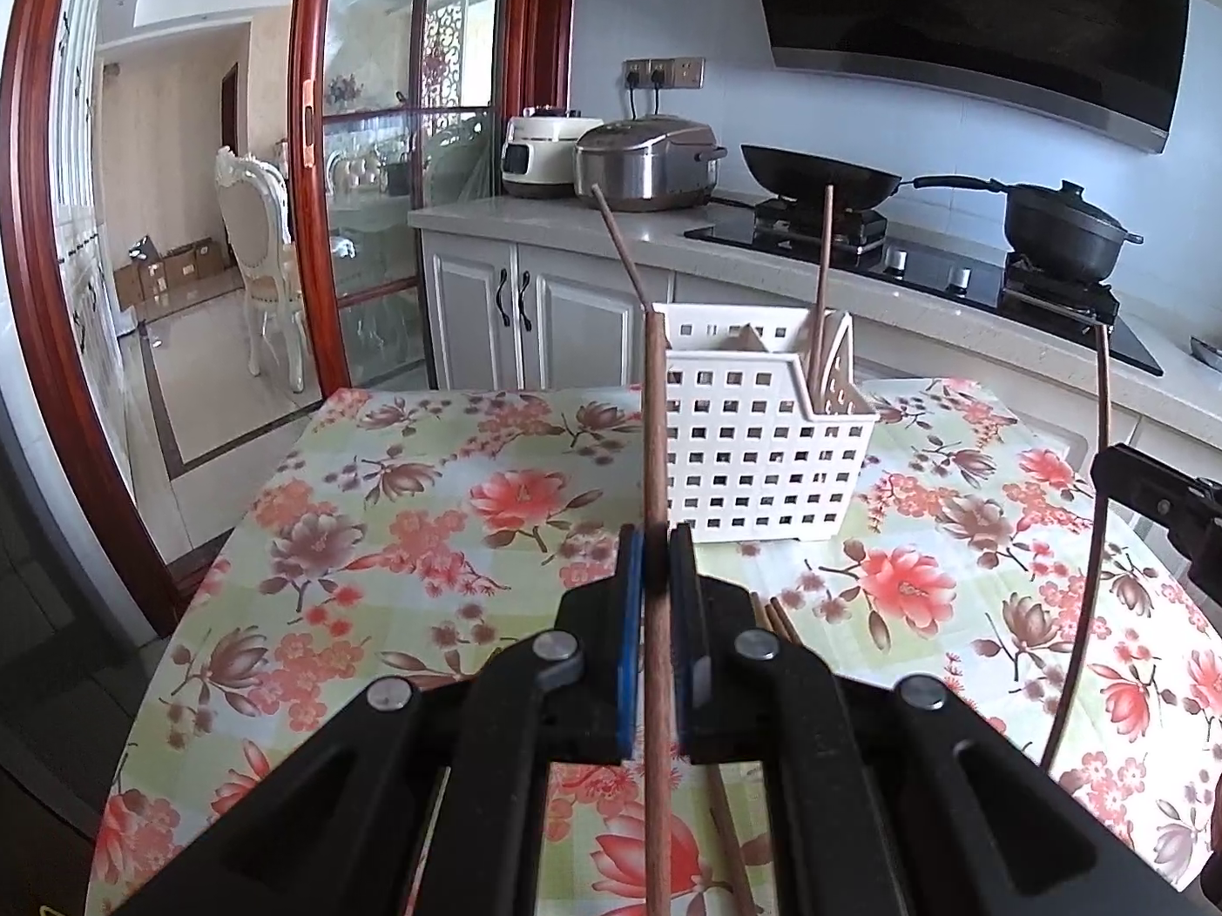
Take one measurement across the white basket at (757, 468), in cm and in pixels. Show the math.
Actual span ≈ 16.2 cm
Edges: (765, 306), (769, 539)
Span in pixels = sqrt((769 - 765)^2 + (539 - 306)^2) = 233 px
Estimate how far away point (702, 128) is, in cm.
111.8
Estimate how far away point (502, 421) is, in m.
0.500
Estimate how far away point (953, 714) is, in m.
0.059
